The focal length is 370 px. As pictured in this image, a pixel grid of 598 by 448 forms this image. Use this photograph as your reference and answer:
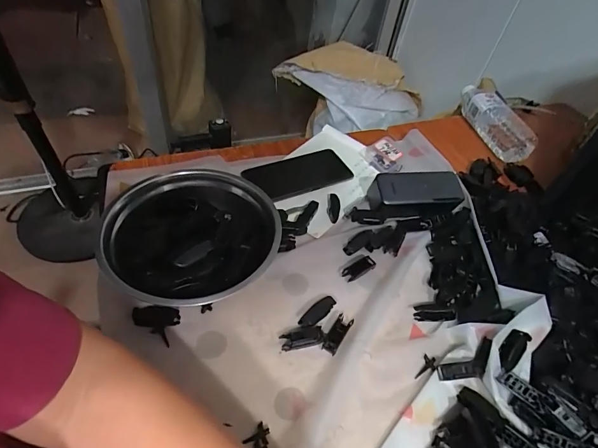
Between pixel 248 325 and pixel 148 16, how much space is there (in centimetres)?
105.1

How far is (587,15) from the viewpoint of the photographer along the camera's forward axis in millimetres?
892

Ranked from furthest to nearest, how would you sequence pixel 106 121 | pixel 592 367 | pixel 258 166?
pixel 106 121 > pixel 258 166 > pixel 592 367

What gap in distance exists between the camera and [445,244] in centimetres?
51.7

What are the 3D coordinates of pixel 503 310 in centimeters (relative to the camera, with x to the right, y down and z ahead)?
(25.1, 10.6, 45.3)

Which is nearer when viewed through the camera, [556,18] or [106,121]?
[556,18]

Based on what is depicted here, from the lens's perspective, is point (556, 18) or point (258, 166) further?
point (556, 18)

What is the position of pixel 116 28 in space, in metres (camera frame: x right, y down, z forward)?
(-0.556, -0.596, 1.121)

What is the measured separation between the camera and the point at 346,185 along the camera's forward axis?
58.1cm

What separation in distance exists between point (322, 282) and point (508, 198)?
320 millimetres

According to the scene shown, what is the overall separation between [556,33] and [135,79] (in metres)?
1.251

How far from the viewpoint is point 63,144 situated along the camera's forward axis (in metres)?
1.549

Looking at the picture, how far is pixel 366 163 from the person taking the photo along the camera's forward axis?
61.3 cm

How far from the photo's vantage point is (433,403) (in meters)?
0.379

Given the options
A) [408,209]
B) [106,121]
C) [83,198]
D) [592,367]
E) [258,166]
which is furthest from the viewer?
[106,121]

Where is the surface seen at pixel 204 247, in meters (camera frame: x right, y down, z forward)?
(-0.114, 0.029, 0.447)

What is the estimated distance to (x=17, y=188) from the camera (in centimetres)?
116.0

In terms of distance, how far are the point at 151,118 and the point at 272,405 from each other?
4.156ft

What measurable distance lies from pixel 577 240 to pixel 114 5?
1.227 meters

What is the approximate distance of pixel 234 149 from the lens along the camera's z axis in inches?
23.78

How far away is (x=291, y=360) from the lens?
1.320 feet

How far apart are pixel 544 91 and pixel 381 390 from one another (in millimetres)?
1064

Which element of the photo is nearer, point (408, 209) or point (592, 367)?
point (592, 367)
